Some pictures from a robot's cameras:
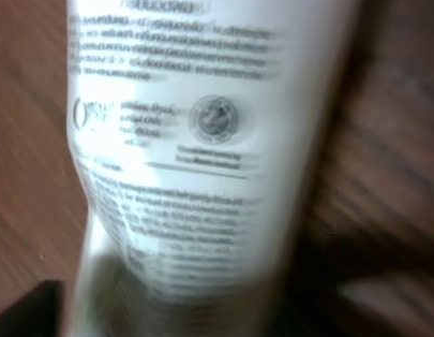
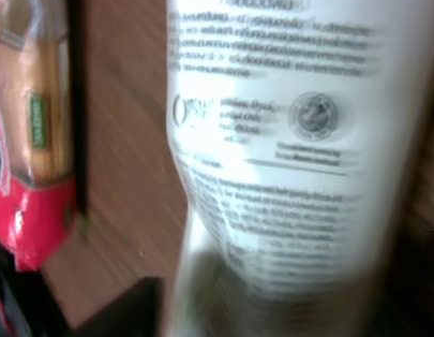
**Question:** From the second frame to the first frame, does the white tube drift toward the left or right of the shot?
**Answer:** left

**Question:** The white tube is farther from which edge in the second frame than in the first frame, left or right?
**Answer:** left

